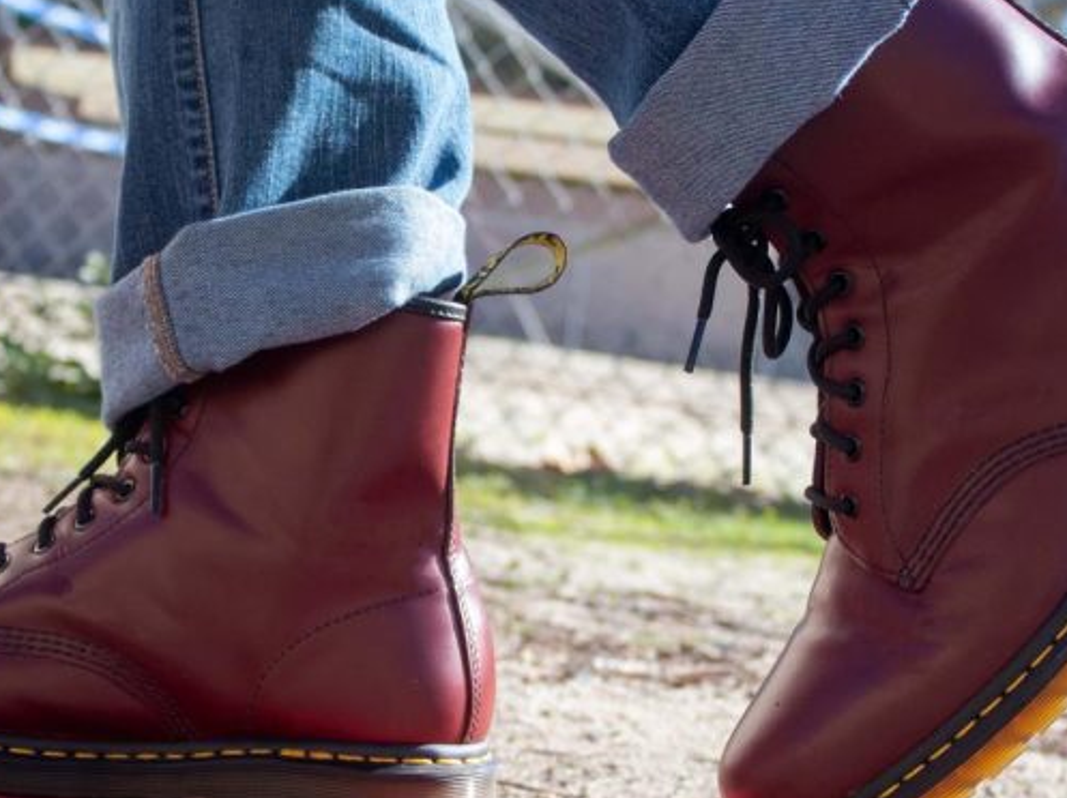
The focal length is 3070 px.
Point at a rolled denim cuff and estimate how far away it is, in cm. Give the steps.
Position in the image: (271, 286)
Edges: (104, 346), (460, 217)
Apparent size = √((460 − 104)² + (346 − 217)²) = 379 px
Actual size ≈ 13.8 cm
Distance from the camera = focal length × actual size ÷ apparent size = 3070 × 13.8 ÷ 379 = 111.8 cm
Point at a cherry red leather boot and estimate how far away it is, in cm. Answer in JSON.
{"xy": [1003, 393], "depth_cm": 107.9}
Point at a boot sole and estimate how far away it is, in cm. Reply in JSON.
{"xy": [142, 773], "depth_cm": 114.2}
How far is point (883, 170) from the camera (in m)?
1.068
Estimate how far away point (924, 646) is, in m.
1.071
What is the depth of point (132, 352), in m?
1.151
